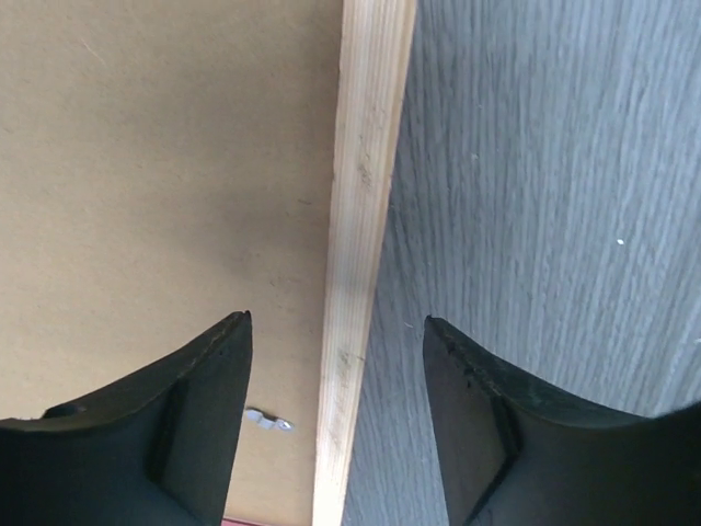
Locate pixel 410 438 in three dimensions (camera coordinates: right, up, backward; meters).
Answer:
(0.028, -0.082, -0.221)

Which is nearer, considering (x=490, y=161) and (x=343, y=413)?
(x=490, y=161)

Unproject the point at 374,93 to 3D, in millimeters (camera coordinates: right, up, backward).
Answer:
(6, 44, -122)

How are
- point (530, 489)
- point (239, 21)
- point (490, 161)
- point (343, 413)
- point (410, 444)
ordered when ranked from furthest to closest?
point (410, 444)
point (343, 413)
point (490, 161)
point (239, 21)
point (530, 489)

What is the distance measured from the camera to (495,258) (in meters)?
0.155

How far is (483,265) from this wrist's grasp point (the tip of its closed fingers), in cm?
5.3

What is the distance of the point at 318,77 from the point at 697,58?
92 millimetres

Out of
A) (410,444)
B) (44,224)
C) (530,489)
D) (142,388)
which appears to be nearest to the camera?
(530,489)

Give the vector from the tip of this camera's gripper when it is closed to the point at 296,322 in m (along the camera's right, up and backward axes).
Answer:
(-0.015, -0.003, -0.025)

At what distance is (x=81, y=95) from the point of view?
0.134 metres

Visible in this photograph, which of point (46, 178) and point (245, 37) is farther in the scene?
point (46, 178)

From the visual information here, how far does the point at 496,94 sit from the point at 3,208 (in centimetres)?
16.7

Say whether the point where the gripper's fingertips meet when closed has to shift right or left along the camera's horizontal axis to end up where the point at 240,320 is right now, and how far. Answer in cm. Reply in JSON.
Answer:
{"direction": "left", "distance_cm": 2.6}

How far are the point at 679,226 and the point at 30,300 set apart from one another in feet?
0.772

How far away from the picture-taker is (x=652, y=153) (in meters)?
0.129

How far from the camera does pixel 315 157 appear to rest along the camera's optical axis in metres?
0.135

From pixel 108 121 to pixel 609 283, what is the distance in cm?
16.4

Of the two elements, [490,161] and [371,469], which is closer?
[490,161]

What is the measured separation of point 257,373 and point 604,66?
158 millimetres

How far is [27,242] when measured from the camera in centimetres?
17.1

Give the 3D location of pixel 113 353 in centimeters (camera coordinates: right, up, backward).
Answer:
(-10.3, -3.9, -20.3)

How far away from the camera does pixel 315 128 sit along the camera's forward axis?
5.12 inches

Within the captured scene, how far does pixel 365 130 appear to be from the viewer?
0.129m

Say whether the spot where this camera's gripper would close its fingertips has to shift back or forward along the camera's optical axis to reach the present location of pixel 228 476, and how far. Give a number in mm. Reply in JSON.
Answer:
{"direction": "back", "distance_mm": 32}

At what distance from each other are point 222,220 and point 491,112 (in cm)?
8.7

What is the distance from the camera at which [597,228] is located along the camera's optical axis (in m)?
0.144

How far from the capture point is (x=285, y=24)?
0.377 feet
